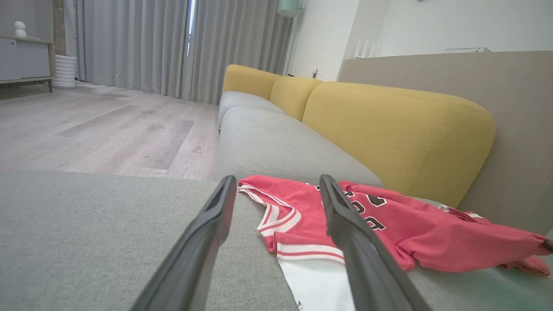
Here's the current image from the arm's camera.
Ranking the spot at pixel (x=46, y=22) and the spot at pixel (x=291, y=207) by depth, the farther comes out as the spot at pixel (x=46, y=22).
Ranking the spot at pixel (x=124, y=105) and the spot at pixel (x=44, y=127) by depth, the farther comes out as the spot at pixel (x=124, y=105).
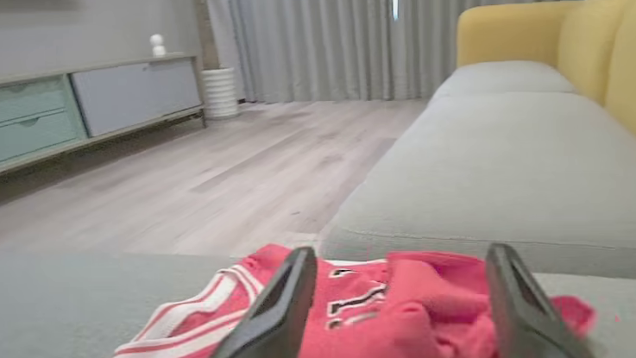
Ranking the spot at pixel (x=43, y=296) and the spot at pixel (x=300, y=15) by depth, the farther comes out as the spot at pixel (x=300, y=15).
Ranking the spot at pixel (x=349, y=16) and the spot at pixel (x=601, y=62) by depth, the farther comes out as the spot at pixel (x=349, y=16).
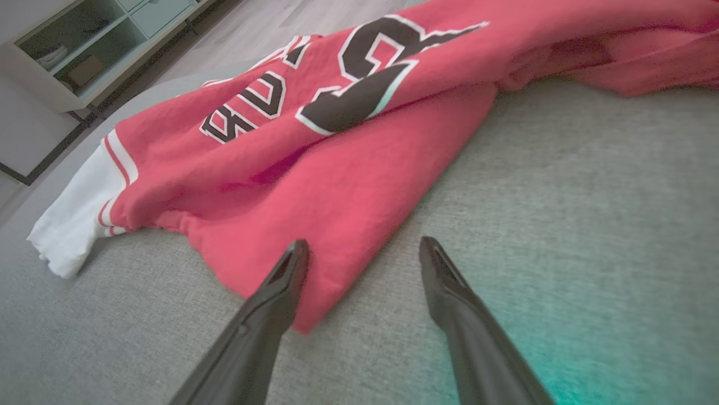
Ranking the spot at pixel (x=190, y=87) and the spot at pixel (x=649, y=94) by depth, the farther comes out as the spot at pixel (x=190, y=87).
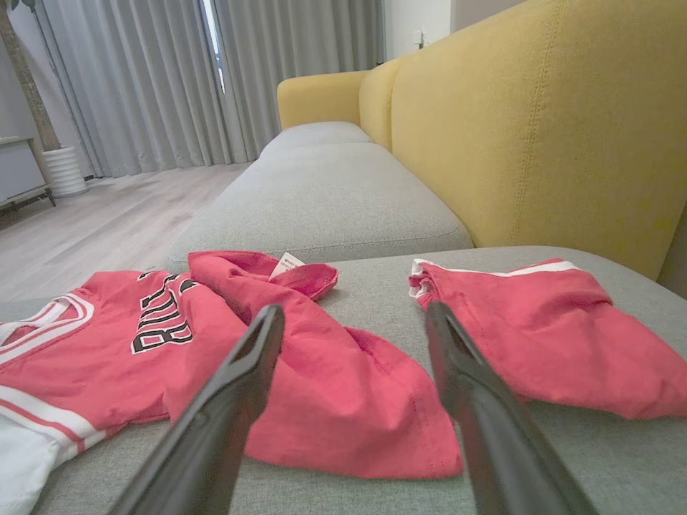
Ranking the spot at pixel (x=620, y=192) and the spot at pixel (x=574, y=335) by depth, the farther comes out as the spot at pixel (x=620, y=192).
